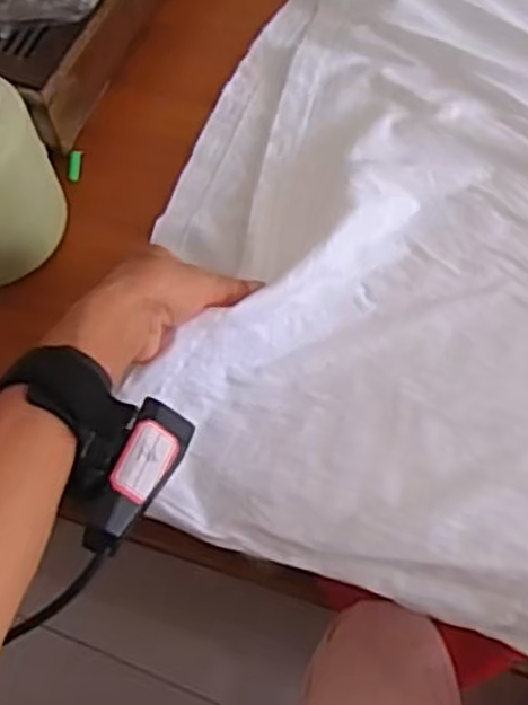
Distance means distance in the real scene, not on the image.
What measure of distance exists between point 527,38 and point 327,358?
294 millimetres

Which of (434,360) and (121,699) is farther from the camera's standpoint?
(121,699)

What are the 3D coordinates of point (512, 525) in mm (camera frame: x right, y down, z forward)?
(135, 91, 485)

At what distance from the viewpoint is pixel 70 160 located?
60.4 cm

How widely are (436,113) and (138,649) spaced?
720 millimetres

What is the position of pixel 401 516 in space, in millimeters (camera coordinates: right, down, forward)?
(75, 87, 487)

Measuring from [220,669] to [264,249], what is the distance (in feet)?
2.185

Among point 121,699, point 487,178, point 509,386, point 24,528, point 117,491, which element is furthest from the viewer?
point 121,699

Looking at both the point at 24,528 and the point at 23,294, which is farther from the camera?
the point at 23,294

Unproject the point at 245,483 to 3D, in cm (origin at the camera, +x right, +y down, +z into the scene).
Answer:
(-1.1, 7.2, 50.2)

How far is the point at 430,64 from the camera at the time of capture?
0.612 meters

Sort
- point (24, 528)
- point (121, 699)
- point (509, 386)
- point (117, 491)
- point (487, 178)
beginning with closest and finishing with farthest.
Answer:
point (24, 528), point (117, 491), point (509, 386), point (487, 178), point (121, 699)

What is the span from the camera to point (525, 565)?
47.5 cm

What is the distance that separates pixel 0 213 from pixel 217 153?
0.171 meters

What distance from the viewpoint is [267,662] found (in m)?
1.067

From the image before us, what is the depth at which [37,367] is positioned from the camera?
0.388 meters

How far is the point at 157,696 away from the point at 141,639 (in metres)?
0.065

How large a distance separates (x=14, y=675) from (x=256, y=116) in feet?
2.218

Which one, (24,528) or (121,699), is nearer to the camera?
(24,528)

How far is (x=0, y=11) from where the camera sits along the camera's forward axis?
56.1cm

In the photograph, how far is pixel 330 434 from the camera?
1.660ft

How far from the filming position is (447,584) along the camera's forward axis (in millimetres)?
485

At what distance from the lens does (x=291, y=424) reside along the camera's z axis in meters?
0.512
